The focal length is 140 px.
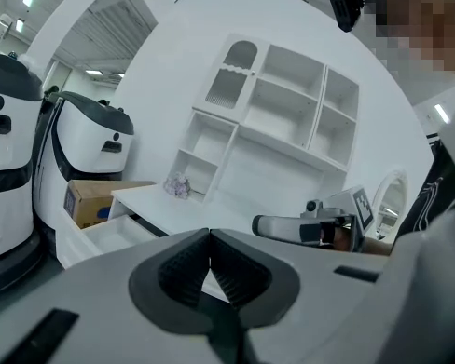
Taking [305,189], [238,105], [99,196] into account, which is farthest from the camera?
[305,189]

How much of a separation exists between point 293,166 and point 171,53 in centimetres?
151.4

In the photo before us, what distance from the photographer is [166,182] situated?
2.437 ft

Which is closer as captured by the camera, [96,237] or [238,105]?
[96,237]

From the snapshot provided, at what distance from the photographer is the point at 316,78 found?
30.52 inches

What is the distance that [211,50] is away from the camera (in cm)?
92.6

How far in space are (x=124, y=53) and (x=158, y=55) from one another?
2.416 meters

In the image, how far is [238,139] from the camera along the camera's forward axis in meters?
0.977

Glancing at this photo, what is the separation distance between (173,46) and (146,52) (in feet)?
1.205

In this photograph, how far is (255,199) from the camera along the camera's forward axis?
996mm

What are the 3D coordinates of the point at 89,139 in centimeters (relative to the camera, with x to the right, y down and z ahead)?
(-73.2, -20.9, 51.8)

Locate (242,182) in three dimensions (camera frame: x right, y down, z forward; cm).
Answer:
(10.8, 0.7, 99.6)

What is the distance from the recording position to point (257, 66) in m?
0.681

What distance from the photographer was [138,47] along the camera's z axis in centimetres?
163.3

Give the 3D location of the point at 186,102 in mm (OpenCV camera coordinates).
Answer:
(-324, -638, 984)

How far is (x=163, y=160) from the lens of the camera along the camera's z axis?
1032mm

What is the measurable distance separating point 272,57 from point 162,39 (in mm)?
1234

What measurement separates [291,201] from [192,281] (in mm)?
1012

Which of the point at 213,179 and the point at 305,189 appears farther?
the point at 305,189

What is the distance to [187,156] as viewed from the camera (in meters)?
0.957

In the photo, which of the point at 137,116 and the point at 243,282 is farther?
the point at 137,116

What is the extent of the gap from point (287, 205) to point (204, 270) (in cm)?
98.5

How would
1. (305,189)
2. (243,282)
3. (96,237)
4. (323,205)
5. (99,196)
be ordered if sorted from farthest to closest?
(305,189)
(99,196)
(96,237)
(323,205)
(243,282)
